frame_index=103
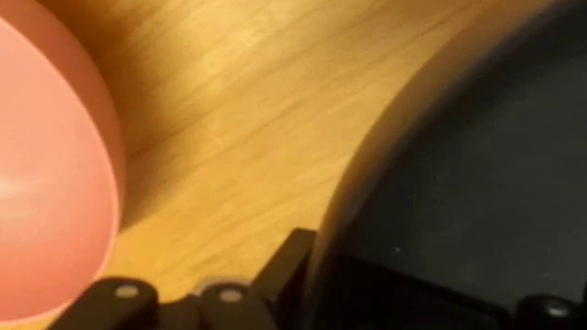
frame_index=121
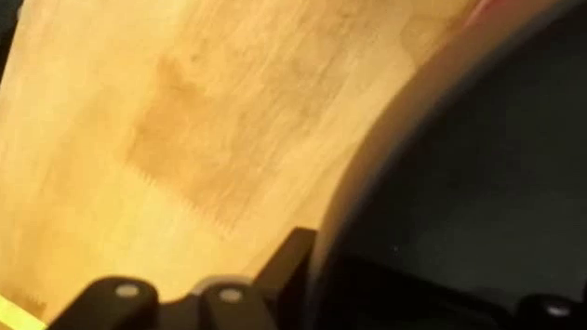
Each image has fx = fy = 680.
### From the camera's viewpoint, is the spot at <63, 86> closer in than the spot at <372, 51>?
No

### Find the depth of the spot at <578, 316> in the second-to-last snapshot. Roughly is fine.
~13 centimeters

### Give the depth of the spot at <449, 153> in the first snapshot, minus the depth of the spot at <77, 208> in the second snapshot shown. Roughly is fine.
-21 centimeters

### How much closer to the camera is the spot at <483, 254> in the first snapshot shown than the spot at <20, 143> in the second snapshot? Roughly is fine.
18 centimeters

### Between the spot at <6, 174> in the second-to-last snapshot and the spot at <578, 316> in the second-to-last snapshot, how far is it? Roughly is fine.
~28 centimeters

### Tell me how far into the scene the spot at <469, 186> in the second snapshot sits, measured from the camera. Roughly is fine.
~16 centimeters

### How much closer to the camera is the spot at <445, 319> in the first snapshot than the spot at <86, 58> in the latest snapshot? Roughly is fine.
20 centimeters

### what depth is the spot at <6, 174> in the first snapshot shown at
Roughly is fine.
~33 centimeters

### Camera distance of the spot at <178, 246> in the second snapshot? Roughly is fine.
~37 centimeters

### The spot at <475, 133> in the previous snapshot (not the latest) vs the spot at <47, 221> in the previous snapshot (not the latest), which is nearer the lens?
The spot at <475, 133> in the previous snapshot (not the latest)

